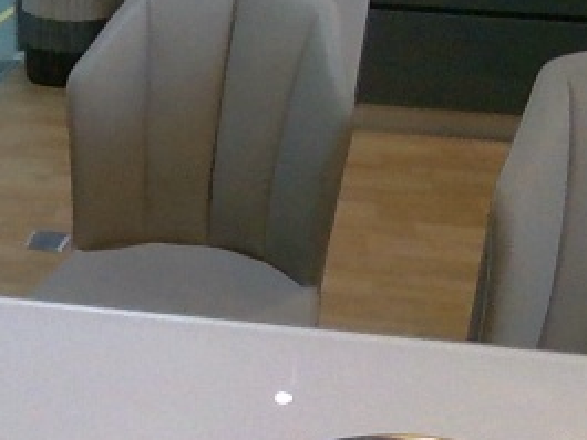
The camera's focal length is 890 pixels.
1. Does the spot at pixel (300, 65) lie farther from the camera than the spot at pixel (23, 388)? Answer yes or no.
yes
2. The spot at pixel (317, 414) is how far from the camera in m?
0.714
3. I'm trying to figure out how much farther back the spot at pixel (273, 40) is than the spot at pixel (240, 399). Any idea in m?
0.739
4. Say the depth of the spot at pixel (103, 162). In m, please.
1.501
